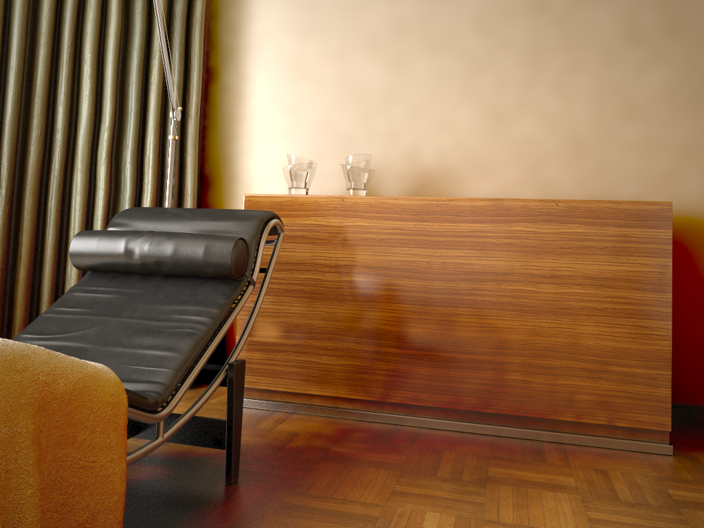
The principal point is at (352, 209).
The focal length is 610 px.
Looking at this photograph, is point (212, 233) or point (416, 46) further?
point (416, 46)

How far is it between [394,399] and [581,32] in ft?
5.92

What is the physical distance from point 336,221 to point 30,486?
5.43 ft

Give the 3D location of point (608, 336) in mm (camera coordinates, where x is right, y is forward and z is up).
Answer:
(931, 2207, -462)

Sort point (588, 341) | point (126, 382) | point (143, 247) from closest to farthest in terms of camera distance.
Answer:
point (126, 382), point (143, 247), point (588, 341)

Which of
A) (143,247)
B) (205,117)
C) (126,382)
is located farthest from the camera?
(205,117)

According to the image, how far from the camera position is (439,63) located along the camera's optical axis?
288 cm

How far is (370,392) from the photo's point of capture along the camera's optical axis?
7.89 feet

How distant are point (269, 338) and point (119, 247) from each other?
34.2 inches

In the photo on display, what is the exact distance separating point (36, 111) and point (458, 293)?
194 cm

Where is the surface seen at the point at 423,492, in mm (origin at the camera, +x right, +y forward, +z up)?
(203, 1714, -799)

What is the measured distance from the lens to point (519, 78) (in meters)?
2.79

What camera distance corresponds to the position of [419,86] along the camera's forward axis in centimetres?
290

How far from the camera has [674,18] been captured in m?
2.64

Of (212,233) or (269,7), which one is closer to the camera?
(212,233)

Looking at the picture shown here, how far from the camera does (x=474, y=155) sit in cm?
281

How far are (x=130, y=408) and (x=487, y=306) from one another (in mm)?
1430

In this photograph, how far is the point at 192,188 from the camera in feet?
9.49

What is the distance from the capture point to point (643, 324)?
2179 mm

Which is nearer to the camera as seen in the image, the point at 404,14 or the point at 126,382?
the point at 126,382

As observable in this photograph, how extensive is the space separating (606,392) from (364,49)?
1856 millimetres

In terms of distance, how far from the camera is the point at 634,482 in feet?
6.11

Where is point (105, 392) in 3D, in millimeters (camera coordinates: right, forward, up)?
(-472, 1164, -350)
